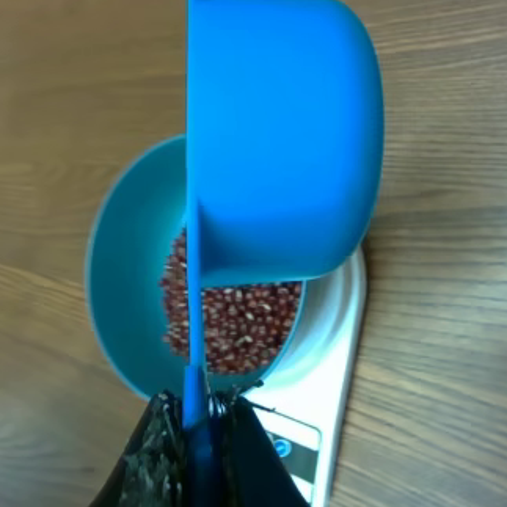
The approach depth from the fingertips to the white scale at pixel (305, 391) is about 194 millimeters.
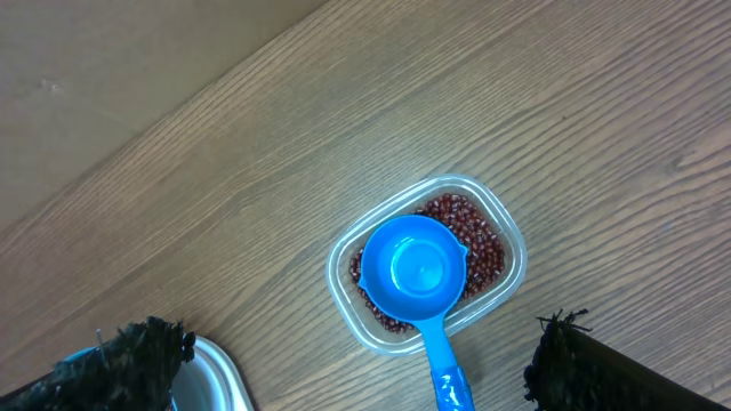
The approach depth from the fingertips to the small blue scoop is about 207 millimeters.
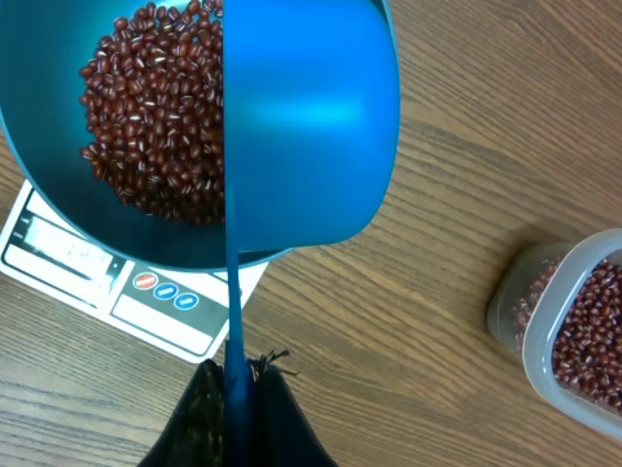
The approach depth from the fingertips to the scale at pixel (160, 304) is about 153 millimeters.
